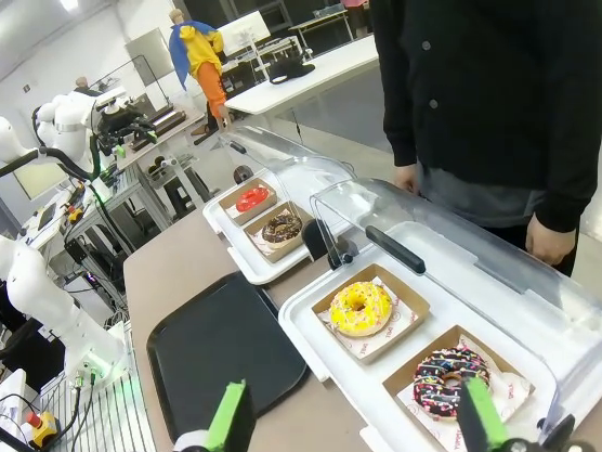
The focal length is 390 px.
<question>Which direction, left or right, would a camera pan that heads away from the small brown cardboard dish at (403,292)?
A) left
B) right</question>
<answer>A) left</answer>
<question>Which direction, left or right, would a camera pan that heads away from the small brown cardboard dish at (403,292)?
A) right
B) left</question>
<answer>B) left</answer>
